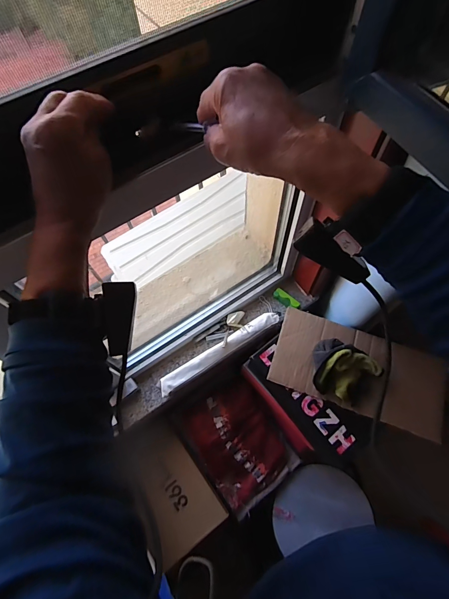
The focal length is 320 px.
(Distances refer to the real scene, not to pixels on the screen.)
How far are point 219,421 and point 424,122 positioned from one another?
2.637 ft

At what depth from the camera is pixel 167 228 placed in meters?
1.388

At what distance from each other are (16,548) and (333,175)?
0.324 metres

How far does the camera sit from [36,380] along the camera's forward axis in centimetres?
24.8

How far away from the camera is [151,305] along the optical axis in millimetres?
942

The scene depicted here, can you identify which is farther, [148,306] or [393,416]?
[148,306]

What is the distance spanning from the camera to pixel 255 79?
0.260 m

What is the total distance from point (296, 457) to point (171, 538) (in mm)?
391

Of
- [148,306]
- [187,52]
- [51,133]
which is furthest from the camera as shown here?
[148,306]

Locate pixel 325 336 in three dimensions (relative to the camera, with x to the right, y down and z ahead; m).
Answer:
(0.238, 0.086, 0.760)

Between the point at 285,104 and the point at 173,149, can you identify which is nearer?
the point at 285,104

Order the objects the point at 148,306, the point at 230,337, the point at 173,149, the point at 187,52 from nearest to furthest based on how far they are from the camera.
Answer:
the point at 187,52
the point at 173,149
the point at 230,337
the point at 148,306

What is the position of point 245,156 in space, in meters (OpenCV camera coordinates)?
(0.017, -0.117, 0.265)

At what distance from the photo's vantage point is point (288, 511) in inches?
35.95

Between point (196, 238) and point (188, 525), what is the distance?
97.0 centimetres

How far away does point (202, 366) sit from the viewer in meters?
0.805

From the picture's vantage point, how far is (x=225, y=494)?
2.858 ft

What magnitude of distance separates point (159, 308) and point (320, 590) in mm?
746

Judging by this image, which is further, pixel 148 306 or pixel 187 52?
pixel 148 306

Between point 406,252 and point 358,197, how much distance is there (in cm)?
5.5

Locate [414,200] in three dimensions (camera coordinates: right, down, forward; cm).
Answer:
(13.7, -7.1, 23.2)

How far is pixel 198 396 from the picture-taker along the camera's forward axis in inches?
36.03

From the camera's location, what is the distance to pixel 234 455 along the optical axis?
2.914ft
